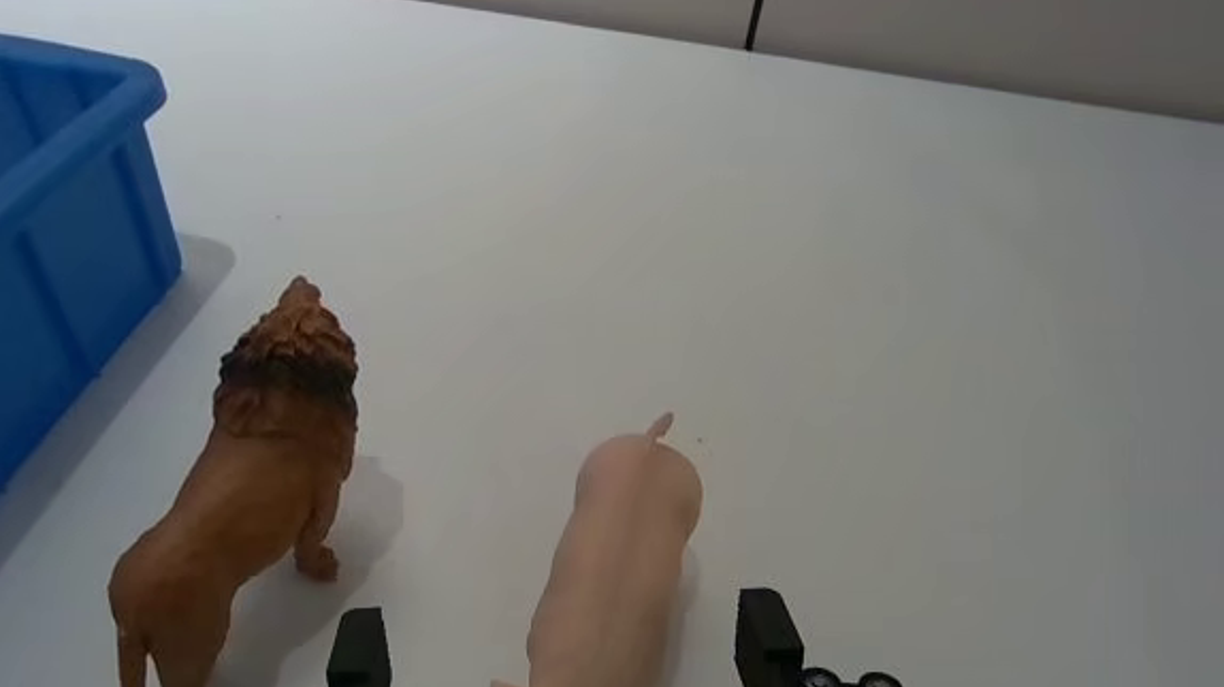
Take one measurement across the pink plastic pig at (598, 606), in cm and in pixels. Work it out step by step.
True size: about 3.0 cm
Opposite edges: (545, 590), (671, 629)
Apparent size = sqrt((671 - 545)^2 + (629 - 590)^2) = 132 px
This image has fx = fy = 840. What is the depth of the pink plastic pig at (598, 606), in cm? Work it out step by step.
Distance from the camera = focal length * true size / apparent size = 840 * 3.0 / 132 = 19.1 cm
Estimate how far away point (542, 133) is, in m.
0.388
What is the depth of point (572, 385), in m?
0.279
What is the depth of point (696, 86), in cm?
43.2
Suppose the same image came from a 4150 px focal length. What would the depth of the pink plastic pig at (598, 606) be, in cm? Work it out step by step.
Distance from the camera = focal length * true size / apparent size = 4150 * 3.0 / 132 = 94.3 cm
